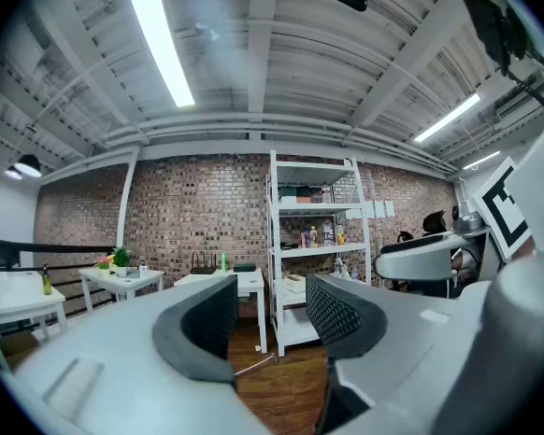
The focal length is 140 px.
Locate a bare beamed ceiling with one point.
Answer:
(283, 64)

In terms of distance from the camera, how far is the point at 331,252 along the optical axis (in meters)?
1.217

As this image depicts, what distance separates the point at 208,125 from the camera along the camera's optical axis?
5.038ft

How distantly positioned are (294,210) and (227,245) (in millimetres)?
958

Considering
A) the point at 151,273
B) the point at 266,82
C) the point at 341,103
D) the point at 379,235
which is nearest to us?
the point at 151,273

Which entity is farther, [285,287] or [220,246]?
[220,246]

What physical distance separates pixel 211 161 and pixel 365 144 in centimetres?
251.6

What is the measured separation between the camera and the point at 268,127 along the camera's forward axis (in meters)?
1.651

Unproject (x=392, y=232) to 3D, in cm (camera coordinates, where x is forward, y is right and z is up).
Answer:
(205.6, 212.3, -30.3)

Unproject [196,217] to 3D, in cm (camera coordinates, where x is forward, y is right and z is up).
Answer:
(173.5, -99.0, -1.4)

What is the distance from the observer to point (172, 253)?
162.8 centimetres

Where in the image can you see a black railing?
[19,247]

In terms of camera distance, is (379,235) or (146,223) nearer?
(146,223)

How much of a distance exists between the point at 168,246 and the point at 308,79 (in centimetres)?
283.6

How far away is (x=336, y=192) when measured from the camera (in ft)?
6.584

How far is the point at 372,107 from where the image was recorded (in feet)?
4.351

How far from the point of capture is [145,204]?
5.432ft

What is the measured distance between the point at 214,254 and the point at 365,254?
217.5 centimetres

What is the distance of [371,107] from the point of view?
133.7 cm
